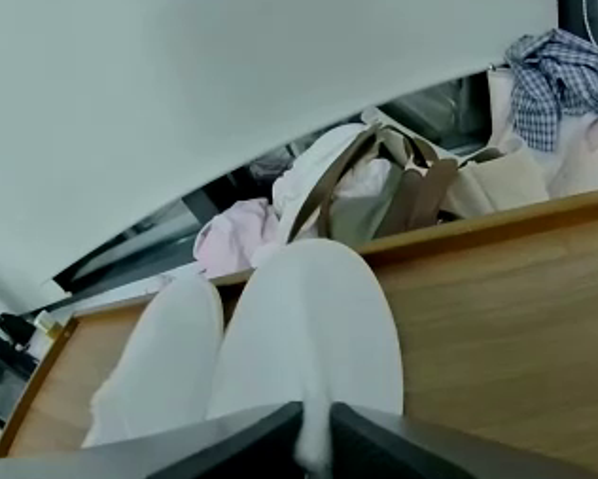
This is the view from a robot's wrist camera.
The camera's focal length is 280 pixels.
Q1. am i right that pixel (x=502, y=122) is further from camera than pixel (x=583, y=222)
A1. Yes

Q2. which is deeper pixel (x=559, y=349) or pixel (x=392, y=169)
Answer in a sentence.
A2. Pixel (x=392, y=169) is more distant.

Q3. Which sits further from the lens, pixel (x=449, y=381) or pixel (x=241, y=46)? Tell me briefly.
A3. Pixel (x=241, y=46), I'd say.

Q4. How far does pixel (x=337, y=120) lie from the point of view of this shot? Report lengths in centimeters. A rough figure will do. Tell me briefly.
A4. Maybe 54 cm.

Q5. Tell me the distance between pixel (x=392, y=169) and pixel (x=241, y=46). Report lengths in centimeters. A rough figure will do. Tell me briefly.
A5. Around 34 cm, point to point.

